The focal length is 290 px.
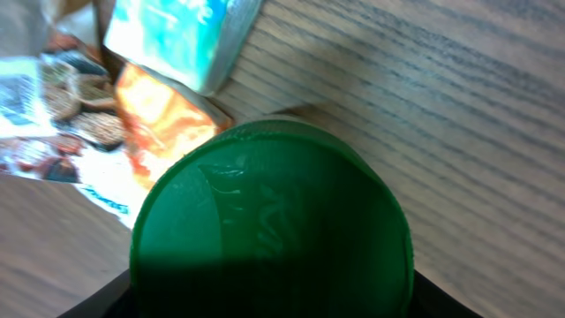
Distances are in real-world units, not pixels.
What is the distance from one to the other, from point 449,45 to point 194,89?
11.5 centimetres

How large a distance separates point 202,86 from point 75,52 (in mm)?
66

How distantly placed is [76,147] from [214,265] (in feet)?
0.33

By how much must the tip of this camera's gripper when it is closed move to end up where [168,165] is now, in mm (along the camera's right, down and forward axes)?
(-51, -31, 37)

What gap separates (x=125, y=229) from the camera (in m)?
0.18

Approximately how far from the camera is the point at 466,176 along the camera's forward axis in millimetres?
136

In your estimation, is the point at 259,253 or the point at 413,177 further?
the point at 413,177

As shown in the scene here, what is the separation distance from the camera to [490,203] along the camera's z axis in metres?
0.14

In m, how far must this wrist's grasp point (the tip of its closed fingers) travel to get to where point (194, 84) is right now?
0.08

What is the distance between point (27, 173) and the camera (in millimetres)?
136

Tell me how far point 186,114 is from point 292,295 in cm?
9.4

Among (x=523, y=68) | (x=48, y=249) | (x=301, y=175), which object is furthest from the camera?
(x=48, y=249)

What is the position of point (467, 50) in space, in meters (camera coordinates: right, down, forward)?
(0.083, -0.047, 0.126)

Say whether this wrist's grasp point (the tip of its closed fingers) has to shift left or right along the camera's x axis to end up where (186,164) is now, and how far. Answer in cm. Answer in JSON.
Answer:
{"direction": "left", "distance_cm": 2.0}

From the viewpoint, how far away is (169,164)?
13.2 cm

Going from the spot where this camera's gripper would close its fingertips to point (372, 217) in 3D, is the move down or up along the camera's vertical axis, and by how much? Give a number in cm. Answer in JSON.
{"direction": "up", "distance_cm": 2.2}

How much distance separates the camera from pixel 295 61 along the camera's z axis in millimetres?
141

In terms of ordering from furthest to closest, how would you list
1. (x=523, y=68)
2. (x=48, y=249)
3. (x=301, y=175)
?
1. (x=48, y=249)
2. (x=523, y=68)
3. (x=301, y=175)

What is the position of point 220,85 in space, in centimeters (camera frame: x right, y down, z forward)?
(-3.0, -3.6, 14.3)

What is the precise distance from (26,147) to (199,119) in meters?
0.08

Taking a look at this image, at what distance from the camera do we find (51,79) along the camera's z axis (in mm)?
124

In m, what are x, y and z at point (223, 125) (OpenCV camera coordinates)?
(-0.027, -0.015, 0.139)

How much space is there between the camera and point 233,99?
0.495 ft

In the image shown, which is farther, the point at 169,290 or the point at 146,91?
the point at 146,91

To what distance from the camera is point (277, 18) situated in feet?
0.46

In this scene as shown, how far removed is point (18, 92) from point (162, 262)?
0.11 m

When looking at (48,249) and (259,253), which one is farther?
(48,249)
